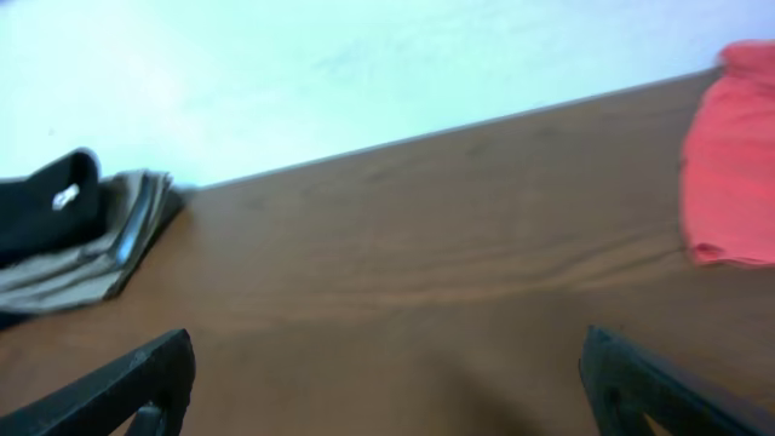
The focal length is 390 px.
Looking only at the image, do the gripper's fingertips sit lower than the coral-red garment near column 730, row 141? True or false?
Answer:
True.
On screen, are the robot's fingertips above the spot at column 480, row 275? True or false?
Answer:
False.
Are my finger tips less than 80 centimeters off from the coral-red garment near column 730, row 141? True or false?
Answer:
True.
